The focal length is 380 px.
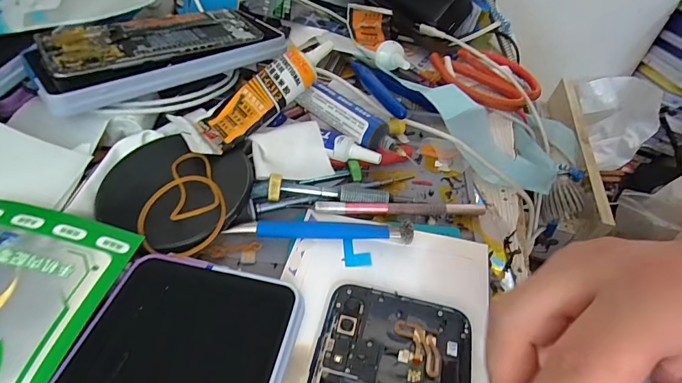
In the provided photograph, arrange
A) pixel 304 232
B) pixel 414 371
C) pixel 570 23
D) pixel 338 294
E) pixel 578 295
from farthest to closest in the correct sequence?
1. pixel 570 23
2. pixel 304 232
3. pixel 338 294
4. pixel 414 371
5. pixel 578 295

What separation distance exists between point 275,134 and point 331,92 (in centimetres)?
5.9

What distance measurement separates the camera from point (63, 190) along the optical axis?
24.3 centimetres

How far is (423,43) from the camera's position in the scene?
439 mm

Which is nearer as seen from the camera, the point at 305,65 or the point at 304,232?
the point at 304,232

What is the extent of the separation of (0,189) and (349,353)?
23.1 cm

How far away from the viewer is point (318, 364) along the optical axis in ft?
0.606

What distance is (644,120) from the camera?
2.506 ft

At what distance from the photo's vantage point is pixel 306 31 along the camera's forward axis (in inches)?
15.35

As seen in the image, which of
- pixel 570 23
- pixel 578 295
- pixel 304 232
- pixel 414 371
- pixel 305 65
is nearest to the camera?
pixel 578 295

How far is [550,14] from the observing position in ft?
2.738

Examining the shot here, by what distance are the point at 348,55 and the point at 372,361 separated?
289mm

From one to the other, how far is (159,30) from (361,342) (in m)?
0.294

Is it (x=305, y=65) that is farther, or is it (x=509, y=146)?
(x=509, y=146)

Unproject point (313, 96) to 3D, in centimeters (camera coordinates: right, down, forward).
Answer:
(-2.1, -7.5, 29.9)

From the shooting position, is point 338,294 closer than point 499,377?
No

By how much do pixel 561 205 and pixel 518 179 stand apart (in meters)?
0.110

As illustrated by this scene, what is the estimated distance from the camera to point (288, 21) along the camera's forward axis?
0.388 m

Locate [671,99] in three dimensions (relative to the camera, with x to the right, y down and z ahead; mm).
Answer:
(653, -182, 750)

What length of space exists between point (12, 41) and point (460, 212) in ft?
1.251

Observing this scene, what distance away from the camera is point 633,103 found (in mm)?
825

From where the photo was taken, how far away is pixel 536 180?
0.308 metres

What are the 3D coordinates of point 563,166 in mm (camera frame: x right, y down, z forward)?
(224, -25, 383)
